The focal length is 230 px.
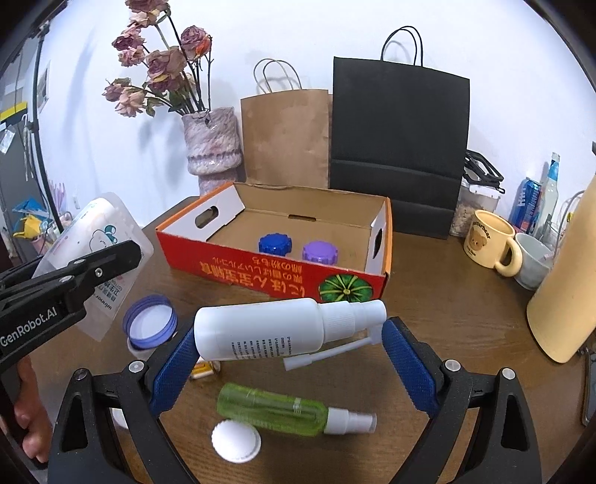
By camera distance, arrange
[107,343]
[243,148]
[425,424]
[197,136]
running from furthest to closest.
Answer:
[243,148]
[197,136]
[107,343]
[425,424]

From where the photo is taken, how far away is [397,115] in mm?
306

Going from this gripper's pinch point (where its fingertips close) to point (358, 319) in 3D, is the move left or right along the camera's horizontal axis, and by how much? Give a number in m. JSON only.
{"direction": "right", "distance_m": 0.030}

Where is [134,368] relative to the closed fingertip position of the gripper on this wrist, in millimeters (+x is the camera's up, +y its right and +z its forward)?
(-7, -61, -68)

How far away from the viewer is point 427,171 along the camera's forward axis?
337mm

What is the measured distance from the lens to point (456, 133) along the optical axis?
27.8cm

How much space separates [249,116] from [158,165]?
39.5 centimetres

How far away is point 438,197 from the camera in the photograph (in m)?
0.353

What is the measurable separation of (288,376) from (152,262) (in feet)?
1.018

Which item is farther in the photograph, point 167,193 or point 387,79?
point 167,193

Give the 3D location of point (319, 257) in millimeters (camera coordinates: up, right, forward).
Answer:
(-7, 35, 320)

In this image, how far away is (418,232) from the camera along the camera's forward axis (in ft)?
1.307

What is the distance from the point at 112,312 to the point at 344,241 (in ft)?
1.135

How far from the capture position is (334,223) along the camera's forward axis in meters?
0.437

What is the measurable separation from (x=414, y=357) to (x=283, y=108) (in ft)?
1.537

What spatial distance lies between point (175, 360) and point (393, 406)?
189mm

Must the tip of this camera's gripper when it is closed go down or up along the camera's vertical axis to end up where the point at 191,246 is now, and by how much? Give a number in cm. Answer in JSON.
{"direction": "up", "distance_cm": 4.5}

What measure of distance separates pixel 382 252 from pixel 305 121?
30.5cm

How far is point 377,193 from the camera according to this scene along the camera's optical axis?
39.0 cm

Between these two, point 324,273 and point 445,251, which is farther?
point 445,251

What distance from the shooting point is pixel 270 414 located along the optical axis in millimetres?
143

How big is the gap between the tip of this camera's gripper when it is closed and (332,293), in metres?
0.119

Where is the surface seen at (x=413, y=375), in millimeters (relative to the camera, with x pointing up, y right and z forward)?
(-48, 46, 71)

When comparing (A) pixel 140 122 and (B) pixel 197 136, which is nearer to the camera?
(B) pixel 197 136

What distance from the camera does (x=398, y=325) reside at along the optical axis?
0.097m

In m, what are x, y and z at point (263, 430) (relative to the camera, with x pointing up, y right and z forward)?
(-0.151, -0.027, 0.151)

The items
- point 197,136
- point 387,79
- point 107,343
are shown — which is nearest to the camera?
point 107,343
